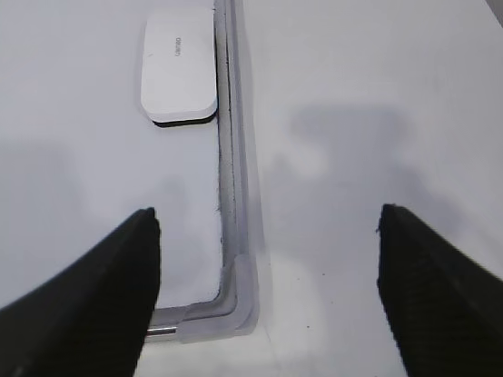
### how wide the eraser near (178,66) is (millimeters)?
63 mm

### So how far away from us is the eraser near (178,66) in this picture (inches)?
15.0 in

